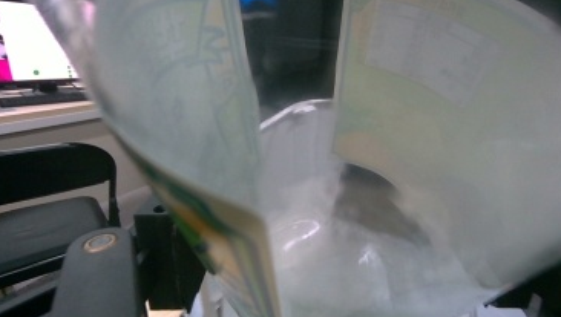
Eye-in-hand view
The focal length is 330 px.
Taking depth into account, the spot at (91,130) and the lit monitor near (17,45) are 0.49 m apart.
In camera coordinates, the spot at (86,133) has a depth of 1.59 m.
Looking at the spot at (3,232) and the spot at (39,94), the one further back is the spot at (39,94).
